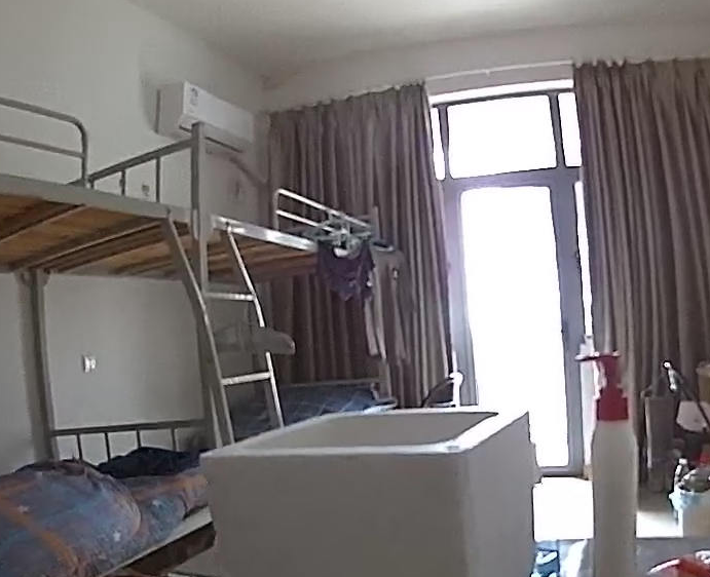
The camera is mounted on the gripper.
Along the viewing direction, how far away is the surface at (545, 349) in feet? Digits only.
Answer: 12.8
Work out whether the surface at (407, 178) or the surface at (631, 220) is the more distant one.
Answer: surface at (407, 178)
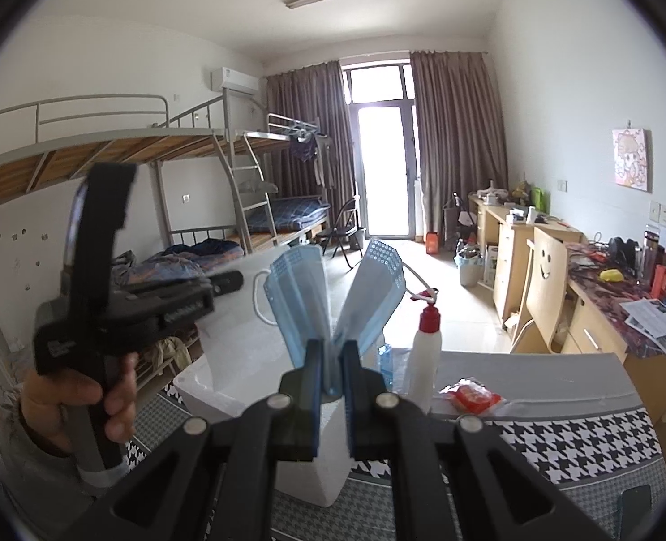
Along the viewing direction, how far away is the surface at (266, 88) in feet? Digits only.
Answer: 11.4
Work out whether the surface at (292, 294) or the surface at (198, 73) is the more distant one.
Answer: surface at (198, 73)
